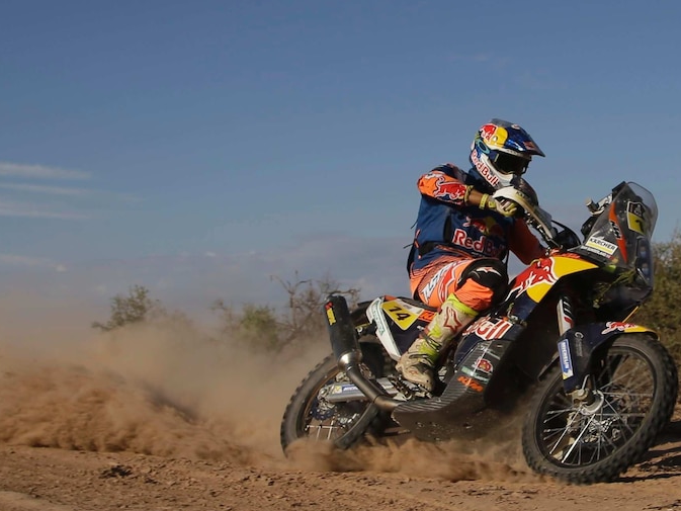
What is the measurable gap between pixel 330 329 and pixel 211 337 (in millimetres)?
4651

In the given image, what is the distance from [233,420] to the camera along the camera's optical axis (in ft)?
27.1

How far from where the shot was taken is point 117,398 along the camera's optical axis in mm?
7252

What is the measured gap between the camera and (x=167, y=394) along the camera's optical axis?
866cm

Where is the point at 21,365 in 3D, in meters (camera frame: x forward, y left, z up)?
(8.07, 2.78, -0.96)

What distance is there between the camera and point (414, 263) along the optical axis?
21.9ft

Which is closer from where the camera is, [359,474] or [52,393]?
[359,474]

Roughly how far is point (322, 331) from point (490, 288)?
19.4 feet

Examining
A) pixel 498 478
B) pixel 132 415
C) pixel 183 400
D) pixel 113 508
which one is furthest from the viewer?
pixel 183 400

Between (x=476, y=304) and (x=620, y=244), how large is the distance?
0.95 m

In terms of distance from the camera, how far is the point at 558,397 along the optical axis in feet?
17.7

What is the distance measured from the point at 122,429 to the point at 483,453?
260cm

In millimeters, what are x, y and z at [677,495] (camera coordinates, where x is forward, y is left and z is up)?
(4818, -1774, -1263)

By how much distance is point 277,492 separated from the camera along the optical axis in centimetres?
511

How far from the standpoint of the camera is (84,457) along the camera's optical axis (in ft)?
20.2

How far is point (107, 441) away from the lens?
6.58 meters

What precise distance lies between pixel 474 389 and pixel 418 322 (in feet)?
2.94

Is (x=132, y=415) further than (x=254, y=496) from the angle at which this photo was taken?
Yes

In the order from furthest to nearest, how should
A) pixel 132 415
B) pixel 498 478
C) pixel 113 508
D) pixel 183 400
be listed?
pixel 183 400 → pixel 132 415 → pixel 498 478 → pixel 113 508

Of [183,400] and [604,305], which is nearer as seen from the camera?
[604,305]

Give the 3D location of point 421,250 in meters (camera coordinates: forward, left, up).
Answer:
(6.55, -0.58, 0.04)

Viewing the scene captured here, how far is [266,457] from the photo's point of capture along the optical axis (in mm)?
6553

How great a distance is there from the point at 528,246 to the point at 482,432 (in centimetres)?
172
